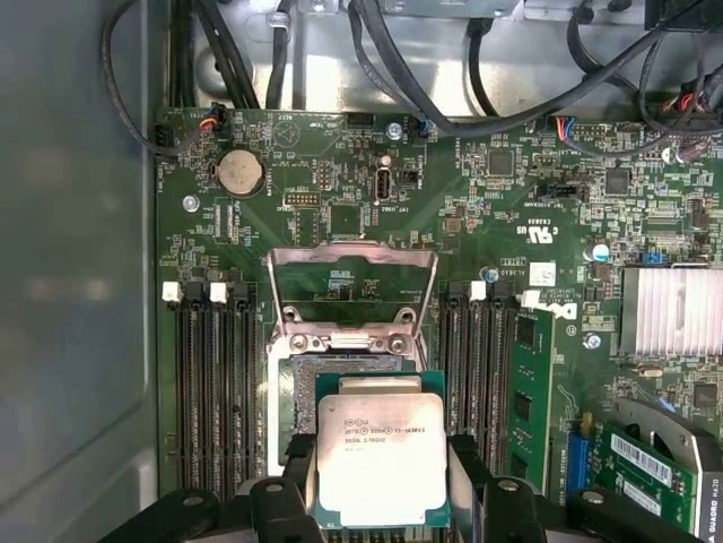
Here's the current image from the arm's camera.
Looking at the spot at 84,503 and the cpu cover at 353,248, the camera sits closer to the spot at 84,503.
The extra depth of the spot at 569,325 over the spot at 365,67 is 2.6 inches.
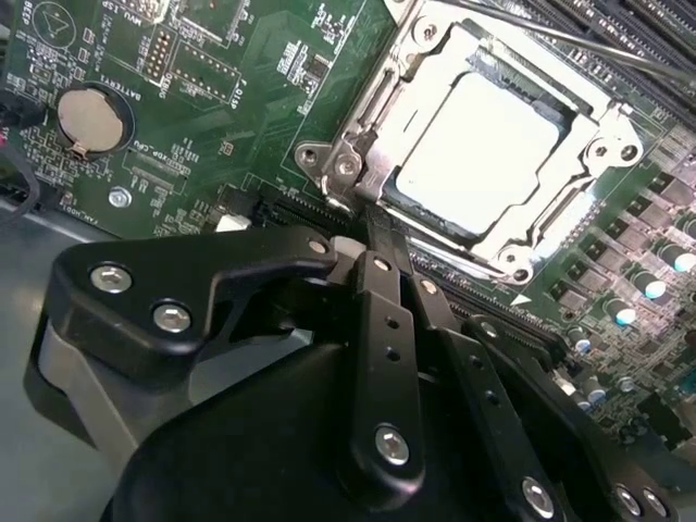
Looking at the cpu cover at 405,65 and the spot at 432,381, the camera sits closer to the spot at 432,381.
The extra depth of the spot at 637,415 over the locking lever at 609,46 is 3.1 inches.
